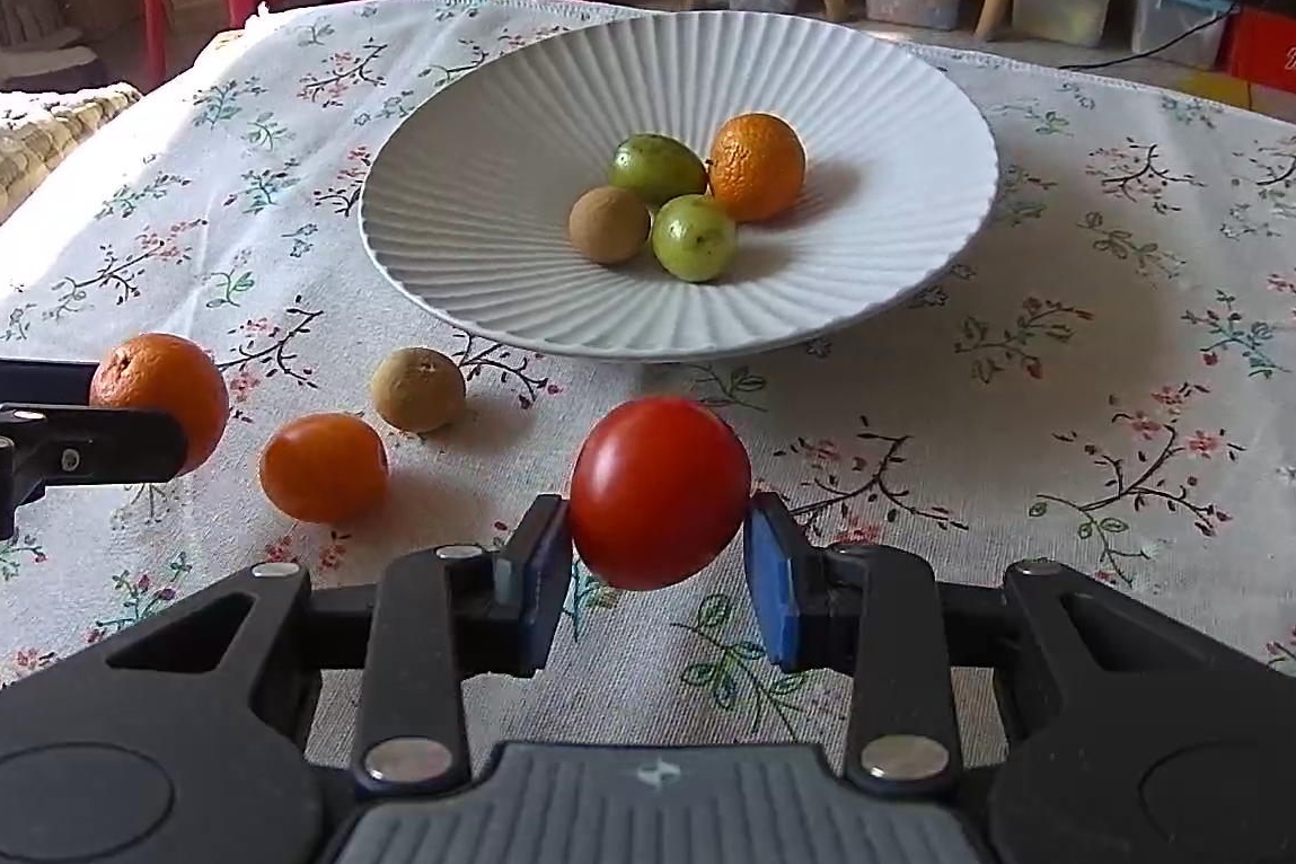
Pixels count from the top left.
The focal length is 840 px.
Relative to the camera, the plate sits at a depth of 282 mm.
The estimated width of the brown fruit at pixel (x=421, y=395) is 27 mm.
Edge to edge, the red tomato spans 29 mm.
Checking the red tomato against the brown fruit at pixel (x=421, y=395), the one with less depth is the red tomato.
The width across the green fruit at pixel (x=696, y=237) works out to 27 mm.
